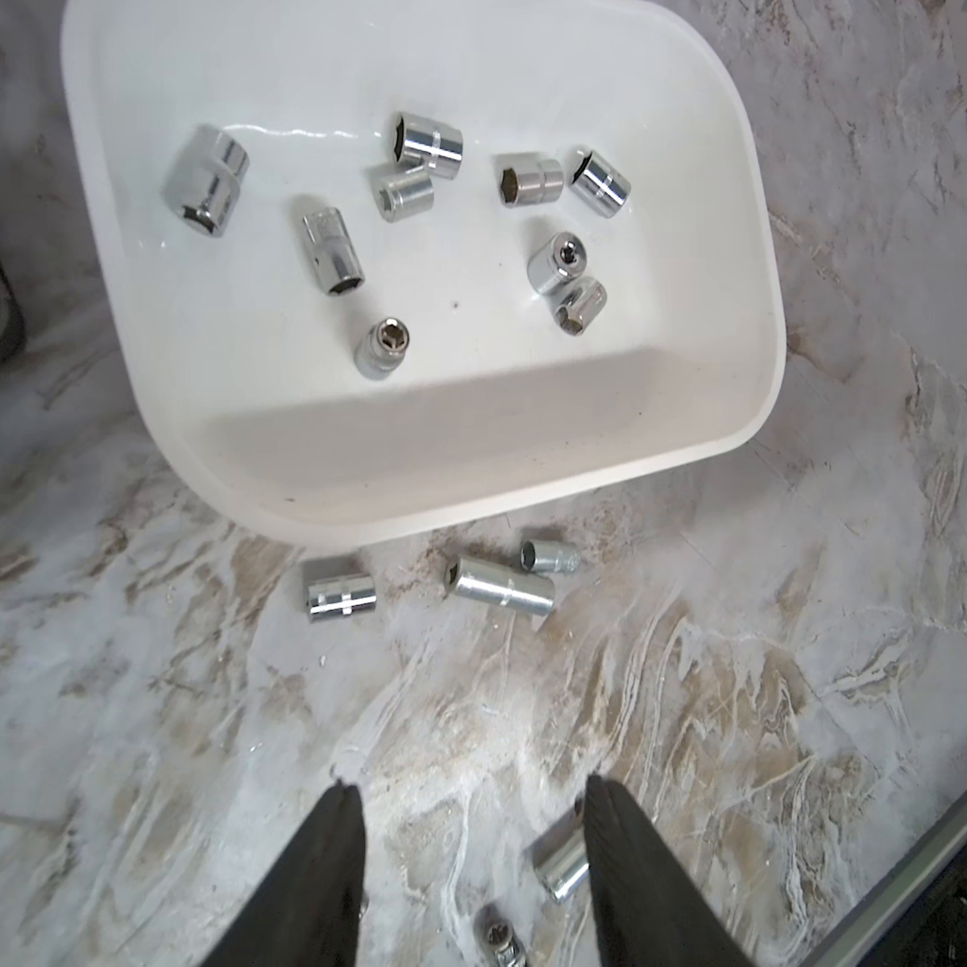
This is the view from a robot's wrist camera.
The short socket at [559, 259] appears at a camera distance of 23.6 centimetres.
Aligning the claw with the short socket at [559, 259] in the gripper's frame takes 3.5 centimetres right and 7.0 centimetres up.
